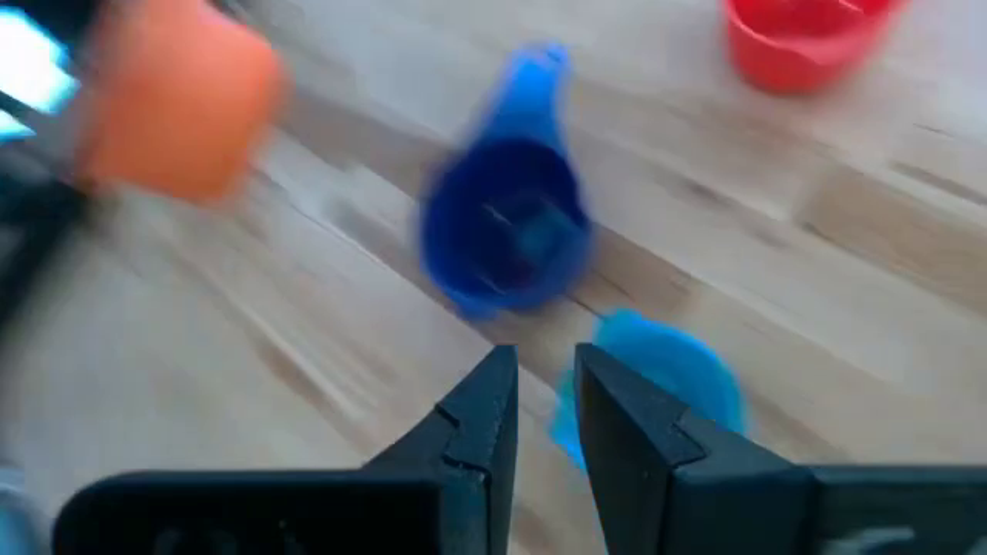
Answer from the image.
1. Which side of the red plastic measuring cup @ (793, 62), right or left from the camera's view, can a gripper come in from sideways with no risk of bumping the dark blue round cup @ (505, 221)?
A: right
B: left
A
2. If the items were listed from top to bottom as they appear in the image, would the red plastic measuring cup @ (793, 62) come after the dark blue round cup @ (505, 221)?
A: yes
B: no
B
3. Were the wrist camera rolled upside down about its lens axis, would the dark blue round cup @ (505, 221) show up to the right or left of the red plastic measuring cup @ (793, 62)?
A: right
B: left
A
